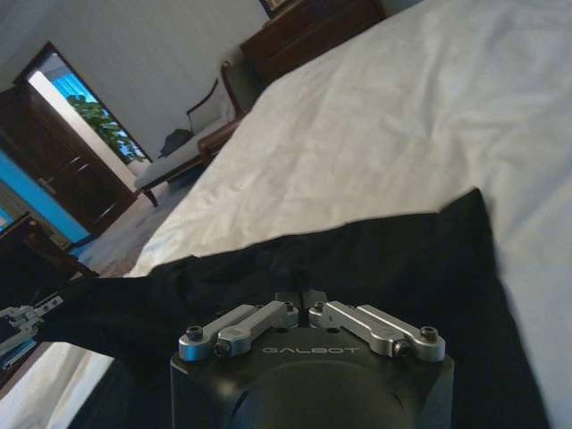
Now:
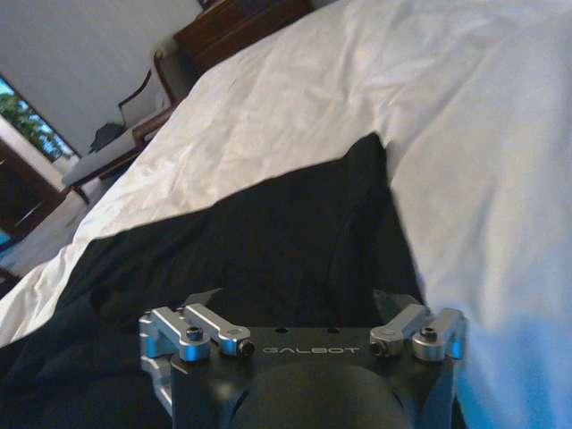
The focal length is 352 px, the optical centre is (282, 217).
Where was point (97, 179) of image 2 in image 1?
[165, 182]
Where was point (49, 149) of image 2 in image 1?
[125, 152]
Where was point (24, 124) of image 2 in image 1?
[105, 130]
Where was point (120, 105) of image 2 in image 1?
[188, 112]
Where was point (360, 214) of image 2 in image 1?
[459, 314]
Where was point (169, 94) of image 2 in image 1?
[234, 103]
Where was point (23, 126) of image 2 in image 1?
[104, 131]
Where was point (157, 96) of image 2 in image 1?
[223, 103]
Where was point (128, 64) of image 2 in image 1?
[197, 74]
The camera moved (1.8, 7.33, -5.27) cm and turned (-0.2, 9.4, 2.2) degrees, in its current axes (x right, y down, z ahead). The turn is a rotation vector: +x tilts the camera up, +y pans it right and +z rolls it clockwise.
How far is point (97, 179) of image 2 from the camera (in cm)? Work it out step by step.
In image 1: (165, 182)
Lens distortion: small
Without the rotation = (165, 182) rotated by (0.2, -9.4, -2.2) degrees = (95, 184)
Shift in y = 184 - 179 = 5 px, too small to triangulate
Depth: about 428.5 cm
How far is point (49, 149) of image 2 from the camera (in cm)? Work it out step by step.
In image 1: (125, 152)
Lens distortion: small
Without the rotation = (125, 152) rotated by (0.2, -9.4, -2.2) degrees = (47, 152)
Shift in y = 152 - 149 = 3 px, too small to triangulate
Depth: about 510.5 cm
